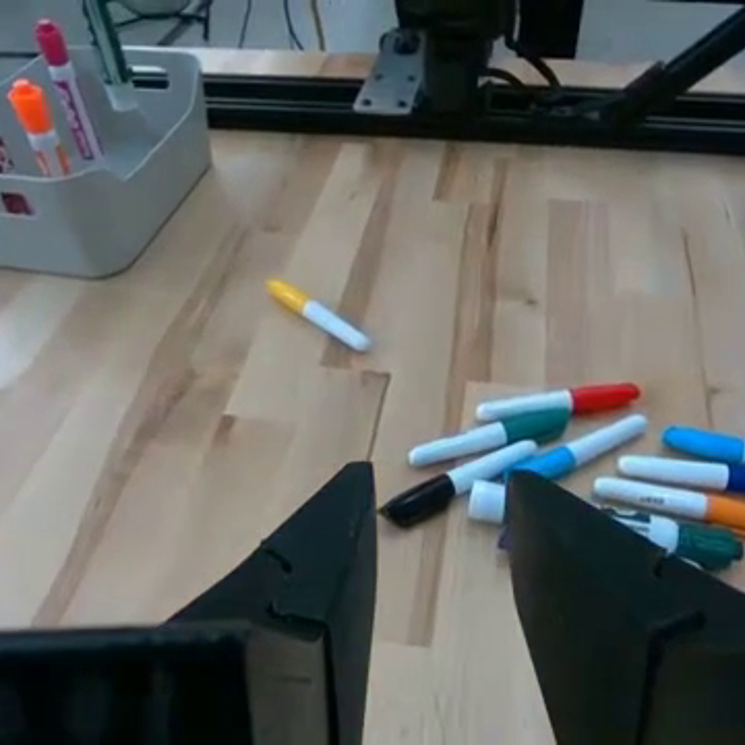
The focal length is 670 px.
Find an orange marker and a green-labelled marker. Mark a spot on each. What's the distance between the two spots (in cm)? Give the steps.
Orange marker: pixel (23, 96), depth ≈ 39.0 cm
Green-labelled marker: pixel (539, 425), depth ≈ 34.8 cm
Offset across the image ≈ 34.8 cm
Depth offset = 39.0 - 34.8 = 4.2 cm
Straight-line distance = √(offset across the image² + depth offset²) = √(34.8² + 4.2²) = 35.1 cm
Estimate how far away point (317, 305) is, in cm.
41.9
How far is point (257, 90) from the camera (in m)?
0.623
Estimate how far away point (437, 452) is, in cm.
34.1
